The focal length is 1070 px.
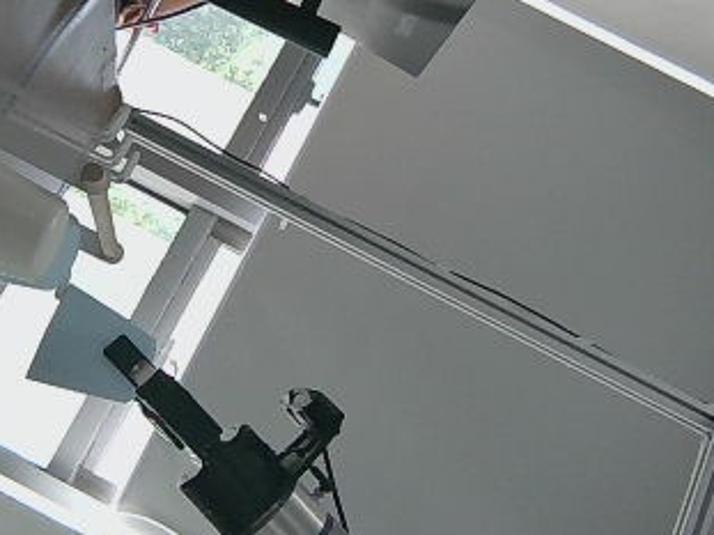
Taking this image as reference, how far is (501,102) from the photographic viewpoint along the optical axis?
284.4 centimetres

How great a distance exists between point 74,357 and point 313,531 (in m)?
0.222

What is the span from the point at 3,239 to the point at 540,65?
7.866 ft

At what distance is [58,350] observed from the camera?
0.780 metres

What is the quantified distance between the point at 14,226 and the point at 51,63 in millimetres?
433

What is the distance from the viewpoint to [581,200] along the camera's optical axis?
282.1 centimetres

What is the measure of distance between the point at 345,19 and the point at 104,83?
30.9cm

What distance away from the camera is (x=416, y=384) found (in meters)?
2.596

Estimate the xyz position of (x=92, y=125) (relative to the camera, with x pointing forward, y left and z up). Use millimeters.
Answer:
(1330, 335, 181)

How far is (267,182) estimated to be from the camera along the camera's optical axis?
1400 mm

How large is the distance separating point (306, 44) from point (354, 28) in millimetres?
141

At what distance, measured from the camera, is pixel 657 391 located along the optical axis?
1440 millimetres

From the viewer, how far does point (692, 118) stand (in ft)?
9.544

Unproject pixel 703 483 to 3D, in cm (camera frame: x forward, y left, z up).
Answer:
(140.9, -43.7, -27.2)

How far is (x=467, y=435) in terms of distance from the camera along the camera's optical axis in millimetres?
2587

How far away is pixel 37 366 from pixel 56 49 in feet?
1.272

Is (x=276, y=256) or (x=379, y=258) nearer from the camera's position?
(x=379, y=258)

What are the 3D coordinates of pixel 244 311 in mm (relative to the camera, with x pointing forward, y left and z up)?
(2574, 272, -105)

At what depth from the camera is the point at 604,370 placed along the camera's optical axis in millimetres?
1436
